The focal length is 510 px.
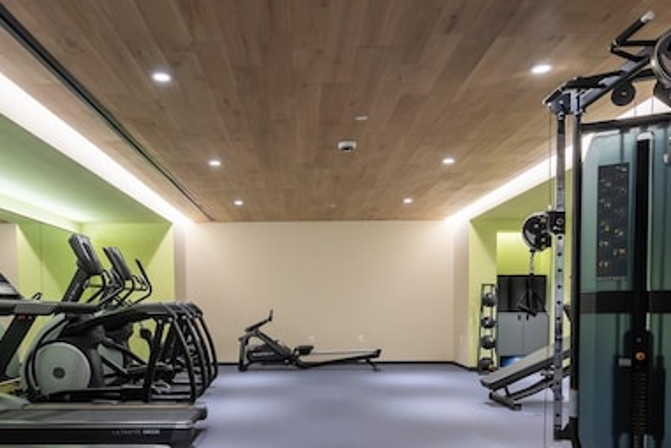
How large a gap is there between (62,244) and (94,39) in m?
5.78

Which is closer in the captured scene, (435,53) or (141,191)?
(435,53)

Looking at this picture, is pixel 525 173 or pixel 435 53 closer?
pixel 435 53

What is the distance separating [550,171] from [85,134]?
472 centimetres

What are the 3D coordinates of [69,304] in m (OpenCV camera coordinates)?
(-2.33, 0.70, 4.31)

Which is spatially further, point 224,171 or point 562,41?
point 224,171

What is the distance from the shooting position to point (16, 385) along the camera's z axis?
20.5 feet

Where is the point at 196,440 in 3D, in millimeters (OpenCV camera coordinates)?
(-1214, 1867, 4330)

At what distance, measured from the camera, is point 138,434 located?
157 inches

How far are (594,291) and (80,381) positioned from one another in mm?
4697

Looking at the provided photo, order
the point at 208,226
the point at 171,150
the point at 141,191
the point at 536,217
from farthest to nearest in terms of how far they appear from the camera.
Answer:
the point at 208,226 → the point at 141,191 → the point at 171,150 → the point at 536,217

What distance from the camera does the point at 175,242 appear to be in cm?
846

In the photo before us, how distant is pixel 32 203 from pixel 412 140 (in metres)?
5.43

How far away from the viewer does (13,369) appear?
615 cm

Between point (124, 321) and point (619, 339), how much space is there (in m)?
4.48

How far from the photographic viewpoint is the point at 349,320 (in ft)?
31.0

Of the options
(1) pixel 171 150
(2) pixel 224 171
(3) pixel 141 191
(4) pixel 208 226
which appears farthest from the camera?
(4) pixel 208 226

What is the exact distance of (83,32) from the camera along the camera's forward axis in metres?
2.59

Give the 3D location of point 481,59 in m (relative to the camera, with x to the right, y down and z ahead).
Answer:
(0.85, -0.96, 3.07)

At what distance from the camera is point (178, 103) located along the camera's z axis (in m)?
3.57

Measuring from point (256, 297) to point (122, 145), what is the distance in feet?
17.3

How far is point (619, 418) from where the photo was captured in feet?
10.0

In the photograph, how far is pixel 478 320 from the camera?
8.62m
